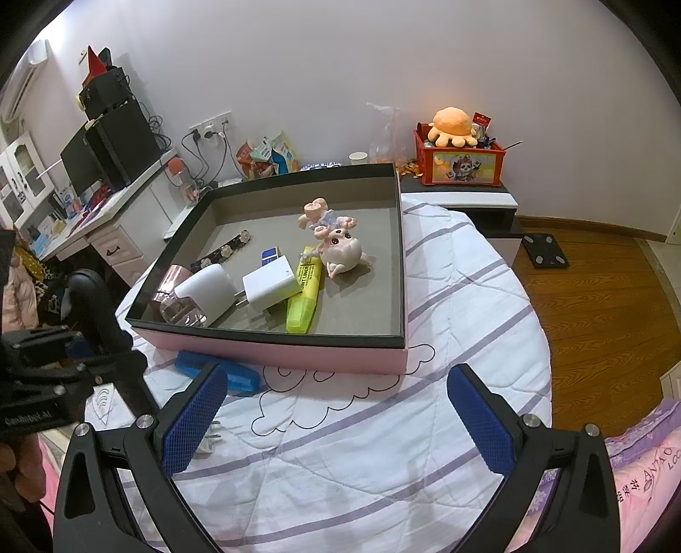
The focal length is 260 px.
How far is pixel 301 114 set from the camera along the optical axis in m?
0.914

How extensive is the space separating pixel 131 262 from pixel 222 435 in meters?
1.129

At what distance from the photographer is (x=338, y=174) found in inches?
12.39

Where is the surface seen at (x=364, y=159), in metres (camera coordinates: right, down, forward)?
(0.116, -0.533, 0.958)

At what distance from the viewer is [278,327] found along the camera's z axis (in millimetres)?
244

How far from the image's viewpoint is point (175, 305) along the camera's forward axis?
23.4 cm

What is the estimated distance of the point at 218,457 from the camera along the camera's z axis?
0.572 ft

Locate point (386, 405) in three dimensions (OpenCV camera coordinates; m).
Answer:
(0.038, 0.085, 0.183)

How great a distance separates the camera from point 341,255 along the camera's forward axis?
240 mm

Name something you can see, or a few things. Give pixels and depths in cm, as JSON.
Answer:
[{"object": "quilted round table", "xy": [447, 298], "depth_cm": 22.7}, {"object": "blue case", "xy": [221, 370], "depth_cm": 10.4}]

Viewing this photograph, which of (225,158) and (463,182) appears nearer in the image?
(463,182)

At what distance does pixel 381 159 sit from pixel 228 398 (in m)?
1.022

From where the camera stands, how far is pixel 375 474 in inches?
5.92

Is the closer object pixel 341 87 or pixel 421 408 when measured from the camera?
pixel 421 408

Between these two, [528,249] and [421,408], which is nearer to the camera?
[421,408]

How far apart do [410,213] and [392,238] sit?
0.181 feet

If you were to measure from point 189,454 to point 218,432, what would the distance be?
0.148 metres

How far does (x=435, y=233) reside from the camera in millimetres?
281
